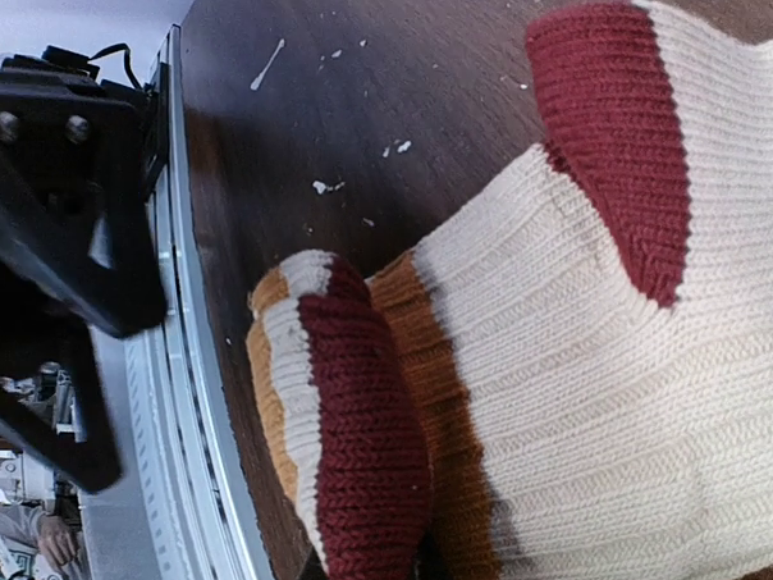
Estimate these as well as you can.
Centering the tool tip on the long tan striped knit sock at column 581, row 323 calls for a sideways translation of 4 cm right.
In my own camera frame, to point at the long tan striped knit sock at column 581, row 323 I have to go up.
